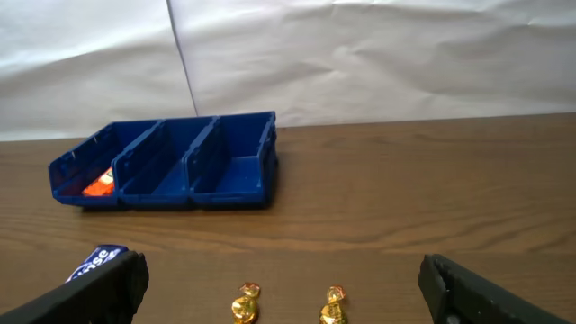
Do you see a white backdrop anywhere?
yep
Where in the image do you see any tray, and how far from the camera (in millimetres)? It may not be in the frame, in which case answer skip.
(166,162), 494 mm
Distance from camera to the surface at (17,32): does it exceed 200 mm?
yep
